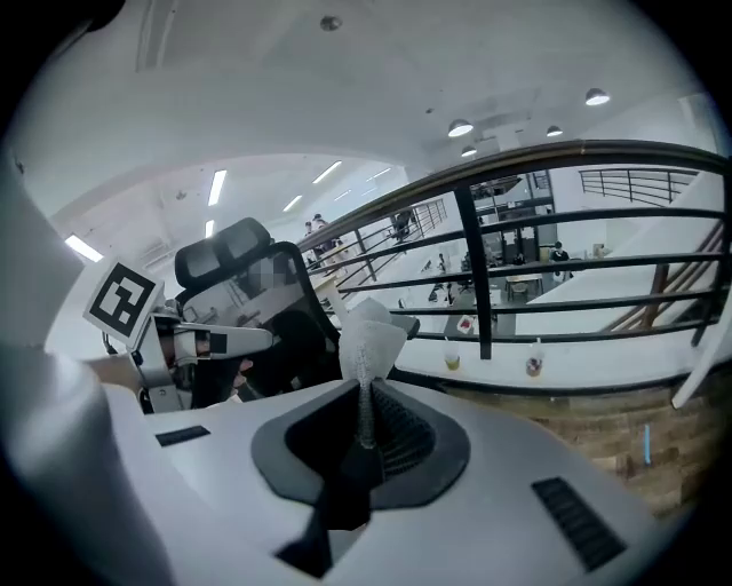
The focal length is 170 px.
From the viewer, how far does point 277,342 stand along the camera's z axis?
0.552m

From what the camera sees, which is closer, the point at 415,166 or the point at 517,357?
the point at 517,357

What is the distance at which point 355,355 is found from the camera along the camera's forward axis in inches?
4.53

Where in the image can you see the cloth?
[370, 335]

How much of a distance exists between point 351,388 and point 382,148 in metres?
3.919

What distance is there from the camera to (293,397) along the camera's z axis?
0.074 meters

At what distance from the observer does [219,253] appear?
0.493m

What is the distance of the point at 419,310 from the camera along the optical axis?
34.04 inches

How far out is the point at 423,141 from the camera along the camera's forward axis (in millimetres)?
3261

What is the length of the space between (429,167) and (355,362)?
601.7cm

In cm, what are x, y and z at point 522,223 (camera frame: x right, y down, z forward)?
(52.8, -24.2, 45.0)

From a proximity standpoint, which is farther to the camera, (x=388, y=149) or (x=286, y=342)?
(x=388, y=149)

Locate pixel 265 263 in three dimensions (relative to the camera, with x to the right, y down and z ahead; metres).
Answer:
(-0.381, -0.114, 0.584)

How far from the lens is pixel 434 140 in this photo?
10.829 feet

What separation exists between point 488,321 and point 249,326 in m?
0.954

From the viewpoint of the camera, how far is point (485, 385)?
2.269ft

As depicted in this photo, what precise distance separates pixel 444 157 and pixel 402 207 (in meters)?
5.307

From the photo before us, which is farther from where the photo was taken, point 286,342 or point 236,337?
point 286,342
